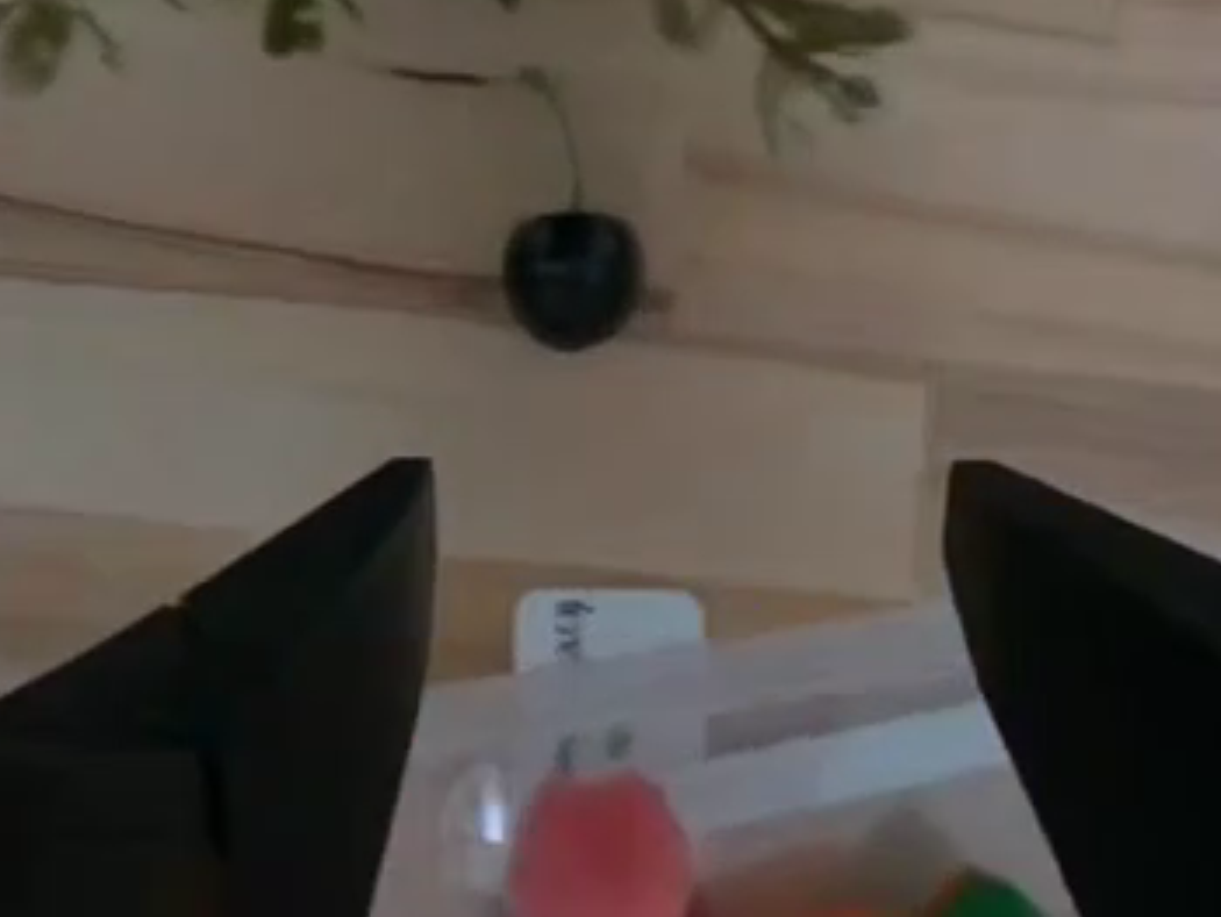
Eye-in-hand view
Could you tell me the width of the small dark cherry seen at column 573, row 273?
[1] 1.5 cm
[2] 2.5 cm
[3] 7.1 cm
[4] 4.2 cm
2
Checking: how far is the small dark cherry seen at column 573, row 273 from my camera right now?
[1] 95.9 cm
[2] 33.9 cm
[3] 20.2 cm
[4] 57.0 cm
3
